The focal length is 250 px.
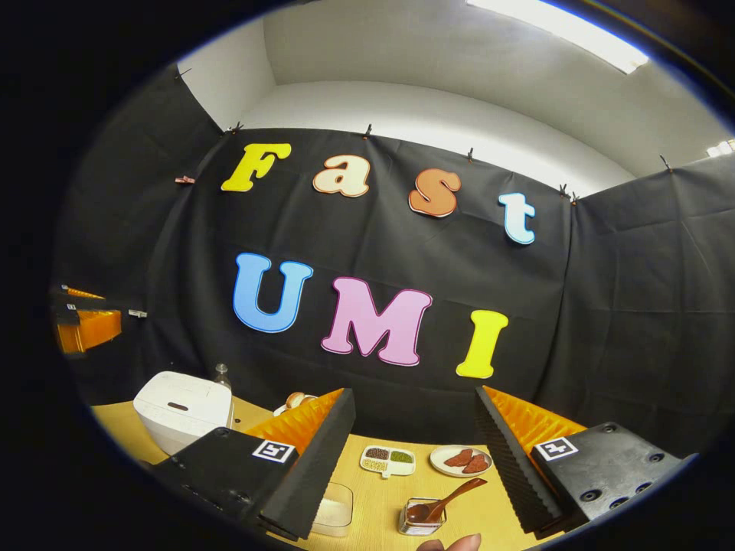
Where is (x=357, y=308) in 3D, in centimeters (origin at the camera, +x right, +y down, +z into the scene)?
(-3.8, 12.8, 85.6)

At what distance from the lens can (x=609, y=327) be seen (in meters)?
0.561

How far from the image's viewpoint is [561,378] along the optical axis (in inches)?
26.78

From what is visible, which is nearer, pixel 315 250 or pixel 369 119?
pixel 315 250

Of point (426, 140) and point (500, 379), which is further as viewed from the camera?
point (426, 140)

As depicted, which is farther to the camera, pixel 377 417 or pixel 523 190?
pixel 523 190

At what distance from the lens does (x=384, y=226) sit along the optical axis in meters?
0.902

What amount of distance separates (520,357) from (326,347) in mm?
755

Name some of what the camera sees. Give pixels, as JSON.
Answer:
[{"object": "small glass holder", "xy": [419, 519]}, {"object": "cooker", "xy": [179, 409]}, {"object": "small bottle", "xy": [223, 375]}, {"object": "table", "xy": [382, 497]}, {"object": "wooden spoon", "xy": [451, 496]}]

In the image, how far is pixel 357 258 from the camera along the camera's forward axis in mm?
889

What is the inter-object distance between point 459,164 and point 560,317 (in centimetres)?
91.3

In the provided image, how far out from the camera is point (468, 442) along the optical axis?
2.382 feet

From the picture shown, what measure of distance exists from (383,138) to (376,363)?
3.604 feet

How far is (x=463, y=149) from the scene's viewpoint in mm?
1107

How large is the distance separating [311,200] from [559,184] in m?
1.366

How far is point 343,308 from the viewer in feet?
2.814

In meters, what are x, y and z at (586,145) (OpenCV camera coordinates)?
(1.862, -1.392, 1.219)

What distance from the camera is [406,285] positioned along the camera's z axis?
2.825 feet
